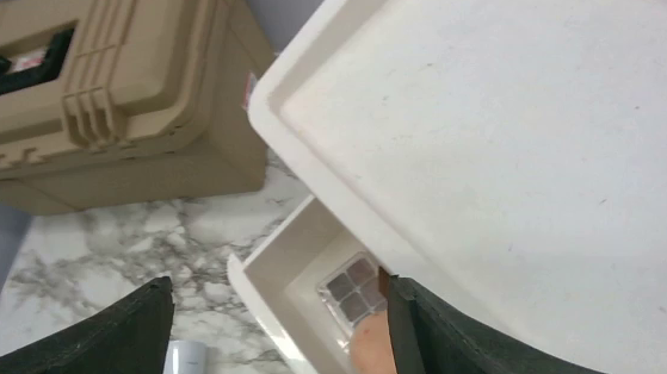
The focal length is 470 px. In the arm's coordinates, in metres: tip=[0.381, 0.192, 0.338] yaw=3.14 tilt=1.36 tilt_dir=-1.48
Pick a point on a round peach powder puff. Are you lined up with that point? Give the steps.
Round peach powder puff: pixel (371, 353)
Spot straight below the gripper: (362, 343)
Error right in the picture ≈ -0.033 m
Error up in the picture ≈ 0.023 m (measured in the arm's xy plane; from this camera angle, the point appears below the landing spot)
Picture right, in the arm's axes = (cos(yaw), sin(yaw)) = (cos(3.14), sin(3.14)) = (-1.000, 0.002)
Picture up, in the arm's axes = (-sin(yaw), cos(yaw)) = (-0.002, -1.000)
Move = error right × picture right + error up × picture up = -0.033 × (-1.000, 0.002) + 0.023 × (-0.002, -1.000) = (0.033, -0.023) m
Goal = tip + move = (0.381, 0.192) + (0.033, -0.023) = (0.414, 0.169) m
Distance to move = √(0.033² + (-0.023)²) = 0.040 m
Lined up (within 0.02 m)? 0.040 ≥ 0.02, so no
